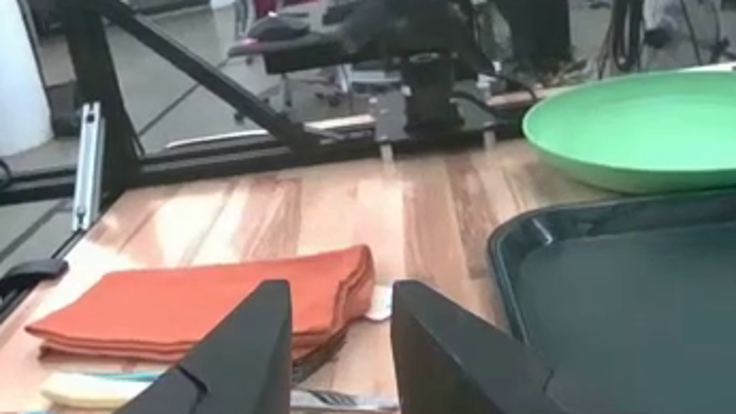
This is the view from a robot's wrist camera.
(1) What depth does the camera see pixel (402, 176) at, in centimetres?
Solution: 70.4
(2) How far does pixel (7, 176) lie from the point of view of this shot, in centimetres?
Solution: 82.5
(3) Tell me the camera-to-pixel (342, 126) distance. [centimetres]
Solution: 82.1
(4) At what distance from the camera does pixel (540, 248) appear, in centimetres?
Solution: 51.7
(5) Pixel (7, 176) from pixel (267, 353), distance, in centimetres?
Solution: 87.3
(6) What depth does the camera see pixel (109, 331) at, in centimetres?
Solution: 46.0
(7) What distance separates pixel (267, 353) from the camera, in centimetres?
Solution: 7.8
